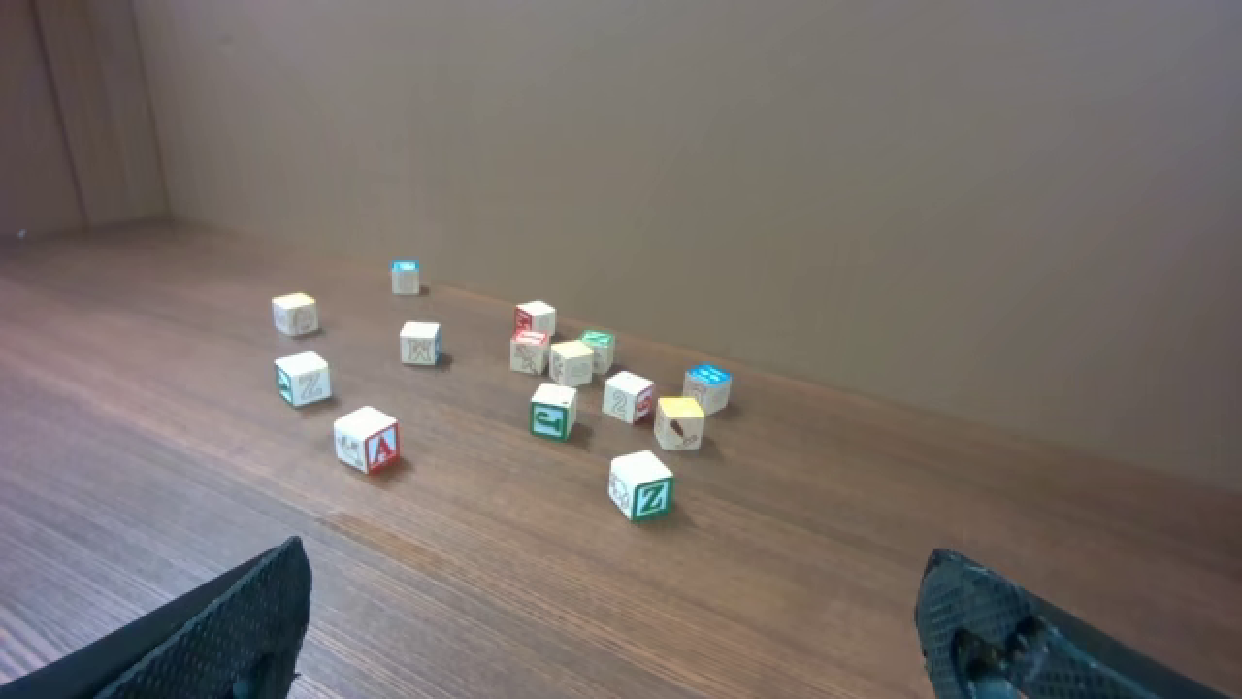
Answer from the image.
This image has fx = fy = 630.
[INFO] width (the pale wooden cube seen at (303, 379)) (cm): 3.6
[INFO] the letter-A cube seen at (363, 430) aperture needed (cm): 4.1
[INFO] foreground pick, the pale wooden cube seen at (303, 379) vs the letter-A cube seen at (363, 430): letter-A cube
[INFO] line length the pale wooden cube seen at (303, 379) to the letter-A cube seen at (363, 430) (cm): 10.3
